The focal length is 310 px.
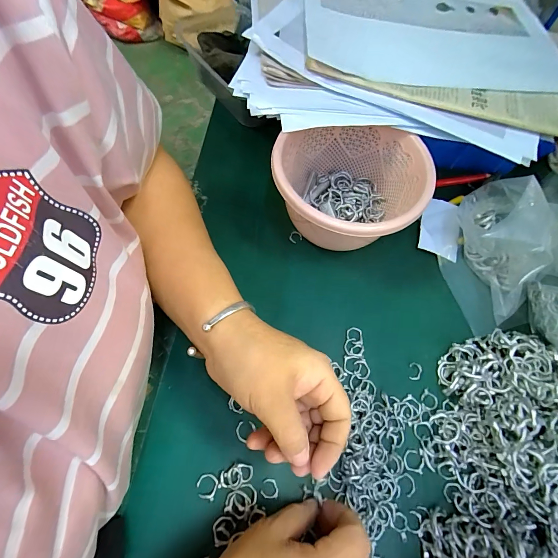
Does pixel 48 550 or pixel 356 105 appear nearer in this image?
pixel 48 550

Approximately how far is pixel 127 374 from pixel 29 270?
3.48 inches

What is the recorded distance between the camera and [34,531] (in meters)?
0.153

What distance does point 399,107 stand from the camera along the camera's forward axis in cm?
30.6

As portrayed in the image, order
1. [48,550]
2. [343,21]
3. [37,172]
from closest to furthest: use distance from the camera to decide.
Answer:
[37,172] → [48,550] → [343,21]

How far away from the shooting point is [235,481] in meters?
0.257

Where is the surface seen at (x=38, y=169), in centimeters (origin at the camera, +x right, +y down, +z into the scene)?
(-10.4, -4.7, 13.6)

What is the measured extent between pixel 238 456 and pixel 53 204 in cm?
23.1

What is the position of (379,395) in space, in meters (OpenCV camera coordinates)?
(0.093, 0.108, 0.292)

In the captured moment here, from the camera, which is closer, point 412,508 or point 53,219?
point 53,219

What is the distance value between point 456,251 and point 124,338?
0.350 m

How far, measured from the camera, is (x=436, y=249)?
0.354 m

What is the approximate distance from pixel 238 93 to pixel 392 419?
0.346 m

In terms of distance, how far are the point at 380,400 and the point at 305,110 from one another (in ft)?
0.925

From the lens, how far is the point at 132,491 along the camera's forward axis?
250 millimetres

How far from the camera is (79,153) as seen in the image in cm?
15.6

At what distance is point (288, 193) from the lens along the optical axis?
0.901ft

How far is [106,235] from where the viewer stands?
17.6 centimetres

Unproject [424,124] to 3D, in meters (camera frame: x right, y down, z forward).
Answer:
(0.139, -0.147, 0.301)

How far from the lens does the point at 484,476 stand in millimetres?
264

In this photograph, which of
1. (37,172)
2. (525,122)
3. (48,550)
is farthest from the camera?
(525,122)

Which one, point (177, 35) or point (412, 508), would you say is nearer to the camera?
point (412, 508)

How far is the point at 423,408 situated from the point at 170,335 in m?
0.248
